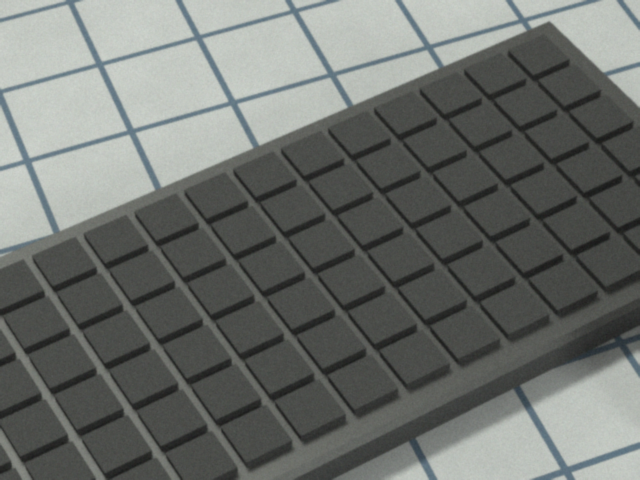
[INFO] the point at <258, 279> distance from viewpoint: 642 mm.
[INFO] depth reading for the keyboard located at <332, 281>: 640 mm.
[INFO] point-to-point distance the keyboard located at <332, 281>–the point at <501, 44>: 133 mm.
[INFO] the point at <486, 89> depth: 700 mm.
[INFO] the point at <493, 218> camera depth: 658 mm.
[INFO] distance from camera to the point at <501, 44>: 721 mm.
